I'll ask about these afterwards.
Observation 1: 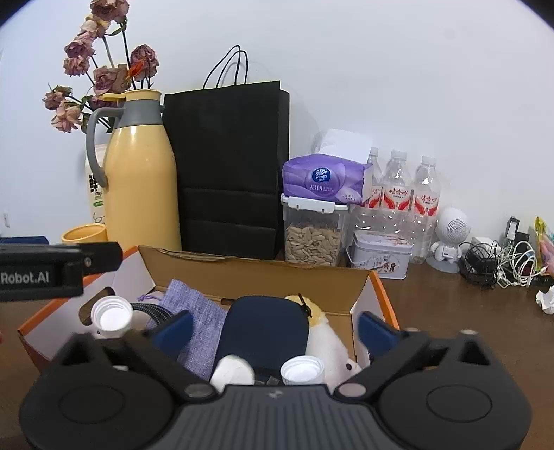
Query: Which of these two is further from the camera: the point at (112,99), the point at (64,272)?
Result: The point at (112,99)
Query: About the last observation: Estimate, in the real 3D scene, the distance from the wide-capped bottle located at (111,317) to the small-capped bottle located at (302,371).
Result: 16.9 cm
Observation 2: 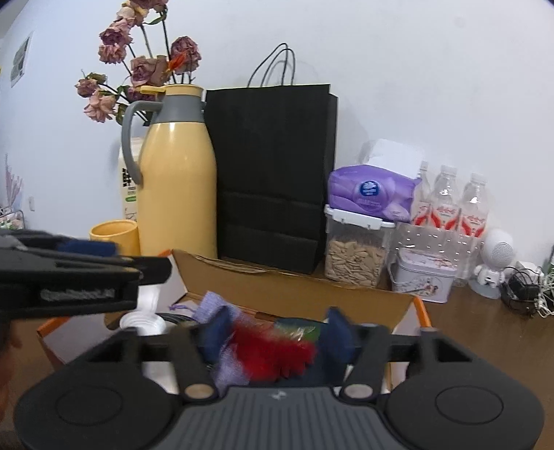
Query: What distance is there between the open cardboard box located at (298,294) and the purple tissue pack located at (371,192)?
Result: 18.8 cm
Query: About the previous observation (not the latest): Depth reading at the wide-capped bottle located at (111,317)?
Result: 18.8 cm
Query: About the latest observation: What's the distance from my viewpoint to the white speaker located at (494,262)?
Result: 40.2 cm
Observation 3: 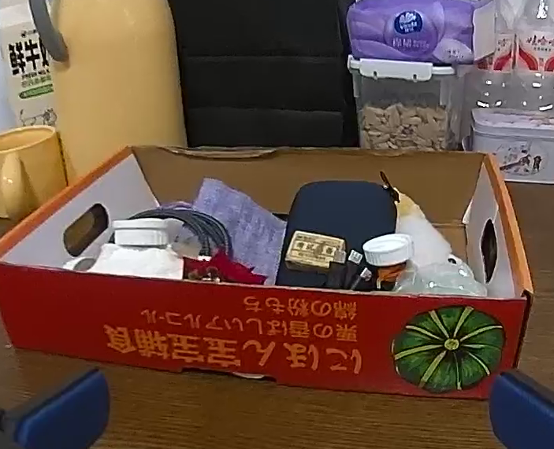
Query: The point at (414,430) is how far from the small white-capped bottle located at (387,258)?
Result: 10.0 cm
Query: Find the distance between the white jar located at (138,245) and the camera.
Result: 38.6 cm
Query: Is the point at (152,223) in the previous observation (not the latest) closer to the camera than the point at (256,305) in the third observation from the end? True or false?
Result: False
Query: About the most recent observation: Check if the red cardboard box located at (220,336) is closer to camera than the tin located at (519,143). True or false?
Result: True
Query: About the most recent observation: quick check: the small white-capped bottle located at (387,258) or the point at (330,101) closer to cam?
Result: The small white-capped bottle located at (387,258)
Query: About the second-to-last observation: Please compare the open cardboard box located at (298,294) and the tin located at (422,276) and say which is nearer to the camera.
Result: The open cardboard box
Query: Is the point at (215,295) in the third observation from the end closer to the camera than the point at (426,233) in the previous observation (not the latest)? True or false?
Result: True
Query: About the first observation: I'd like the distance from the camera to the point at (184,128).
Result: 47.3 cm
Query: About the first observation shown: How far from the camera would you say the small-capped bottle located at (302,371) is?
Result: 15.5 cm
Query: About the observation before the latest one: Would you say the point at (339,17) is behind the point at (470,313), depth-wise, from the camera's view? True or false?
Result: True
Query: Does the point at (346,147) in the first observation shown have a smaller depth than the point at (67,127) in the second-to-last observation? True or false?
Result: True
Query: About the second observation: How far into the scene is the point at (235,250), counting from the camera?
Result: 52.7 cm
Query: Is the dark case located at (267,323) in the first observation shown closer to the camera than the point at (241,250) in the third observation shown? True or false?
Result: True
